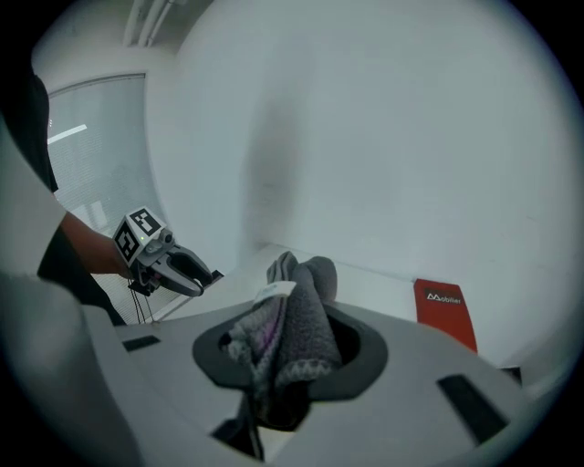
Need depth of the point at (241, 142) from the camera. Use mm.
The point at (241, 142) sits about 537 mm away.
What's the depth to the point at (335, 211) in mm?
The point at (335, 211) sits about 455 mm away.
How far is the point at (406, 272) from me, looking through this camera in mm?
Around 380 mm.
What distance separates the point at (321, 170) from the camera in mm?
Close to 422 mm.
